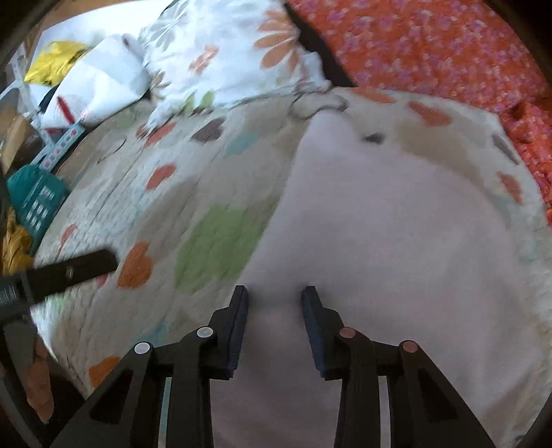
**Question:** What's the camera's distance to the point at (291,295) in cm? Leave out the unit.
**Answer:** 12.5

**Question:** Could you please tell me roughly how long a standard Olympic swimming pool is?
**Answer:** About 50 metres

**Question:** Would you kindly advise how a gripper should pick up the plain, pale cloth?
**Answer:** Please pinch a fold of the cloth gently and lift it slowly so that it doesn't snag or pull the fabric beneath.

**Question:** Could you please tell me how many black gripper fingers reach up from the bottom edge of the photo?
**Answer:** There are two black gripper fingers reaching up from the bottom edge.

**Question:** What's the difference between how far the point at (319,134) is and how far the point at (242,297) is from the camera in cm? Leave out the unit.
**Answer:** 8.5

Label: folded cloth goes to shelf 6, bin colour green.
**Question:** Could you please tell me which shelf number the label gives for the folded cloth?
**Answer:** The label gives shelf 6 for the folded cloth.

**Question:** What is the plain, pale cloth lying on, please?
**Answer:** A patterned fabric with colourful spots

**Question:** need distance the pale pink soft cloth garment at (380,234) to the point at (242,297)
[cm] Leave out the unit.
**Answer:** 10.1

